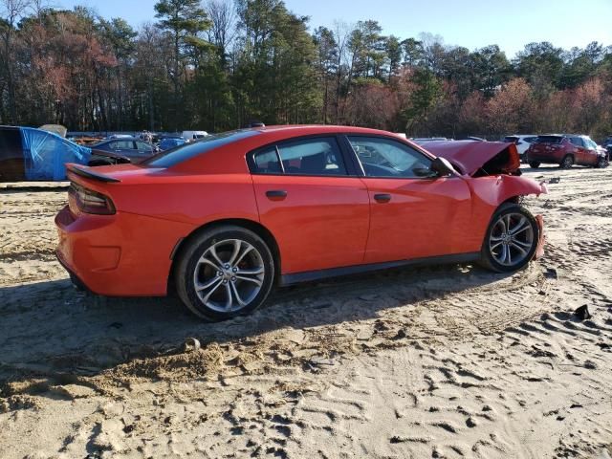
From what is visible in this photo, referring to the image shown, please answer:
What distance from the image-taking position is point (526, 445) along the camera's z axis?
7.92 ft

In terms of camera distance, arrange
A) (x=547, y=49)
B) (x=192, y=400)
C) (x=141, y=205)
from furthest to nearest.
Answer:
1. (x=547, y=49)
2. (x=141, y=205)
3. (x=192, y=400)

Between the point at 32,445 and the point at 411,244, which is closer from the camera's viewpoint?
the point at 32,445

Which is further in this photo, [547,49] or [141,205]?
[547,49]

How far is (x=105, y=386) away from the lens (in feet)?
9.46

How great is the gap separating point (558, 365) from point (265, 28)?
69488 millimetres

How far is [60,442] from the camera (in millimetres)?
2373

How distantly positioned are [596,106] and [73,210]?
61245 mm

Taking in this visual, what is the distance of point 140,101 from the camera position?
6994cm

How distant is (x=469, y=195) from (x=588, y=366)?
1971 millimetres

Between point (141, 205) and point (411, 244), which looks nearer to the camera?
point (141, 205)

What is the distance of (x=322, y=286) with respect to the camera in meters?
4.61

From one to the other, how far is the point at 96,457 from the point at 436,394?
180 centimetres

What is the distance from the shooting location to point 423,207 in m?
4.45

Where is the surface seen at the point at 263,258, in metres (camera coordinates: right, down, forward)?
(-0.33, 0.23, 3.84)

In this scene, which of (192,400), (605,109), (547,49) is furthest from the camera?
(547,49)

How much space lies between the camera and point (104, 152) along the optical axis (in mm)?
15211

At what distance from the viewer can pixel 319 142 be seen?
4238 millimetres

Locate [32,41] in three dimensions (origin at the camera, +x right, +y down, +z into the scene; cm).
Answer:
(-3024, -2074, 5491)

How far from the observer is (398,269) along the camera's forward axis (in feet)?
14.8

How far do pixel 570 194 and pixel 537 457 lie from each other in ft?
36.2

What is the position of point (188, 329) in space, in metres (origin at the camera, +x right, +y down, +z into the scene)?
(-0.86, 0.73, 3.66)

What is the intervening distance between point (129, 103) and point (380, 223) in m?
73.6
